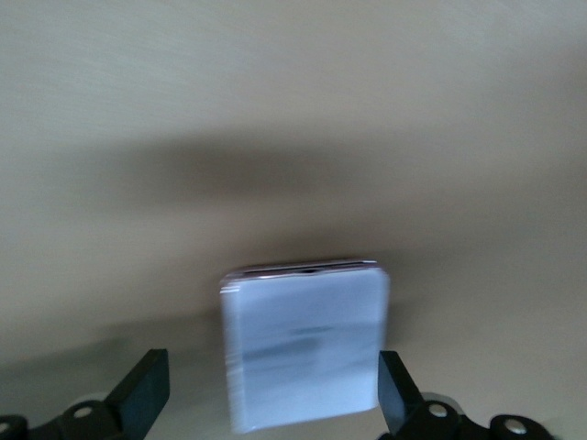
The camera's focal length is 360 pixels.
> Compute the depth of the spot at pixel (539, 300) in camera coordinates. Give it in mm. Roughly is fine.
Approximately 223 mm.
> Depth estimate for the pale lavender-white phone near (307, 353), please. Give it in mm. Roughly is fine.
Approximately 164 mm.
> Depth estimate for the spot at pixel (104, 207), please. Give it in mm. Roughly is fine.
Approximately 146 mm.
> depth of the spot at pixel (403, 378)
Give it in mm. Roughly is fine.
Approximately 124 mm.
> Which would the camera see as farther away: the spot at pixel (498, 354) or the spot at pixel (68, 316)?
The spot at pixel (498, 354).
